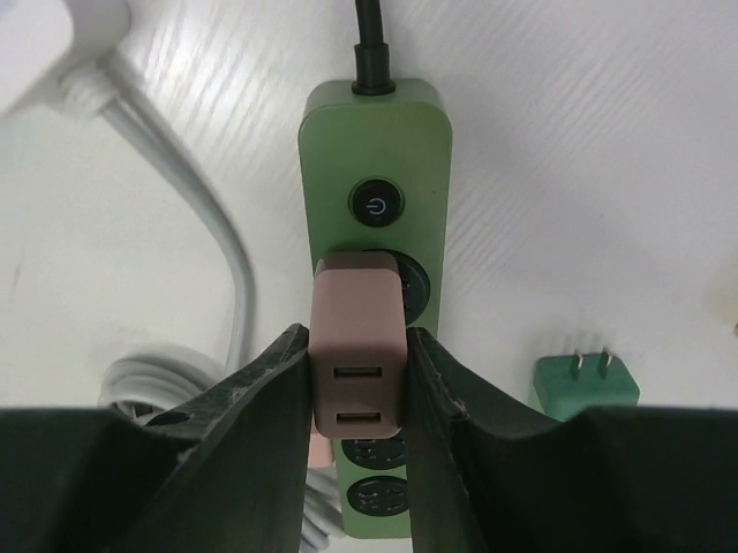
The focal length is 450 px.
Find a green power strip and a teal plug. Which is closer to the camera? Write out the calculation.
Green power strip: pixel (375, 152), depth ≈ 13.6 cm
Teal plug: pixel (574, 383), depth ≈ 20.8 cm
Compare the depths: 13.6 < 20.8
Answer: green power strip
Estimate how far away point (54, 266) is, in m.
0.192
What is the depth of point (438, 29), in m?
0.141
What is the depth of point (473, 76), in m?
0.149
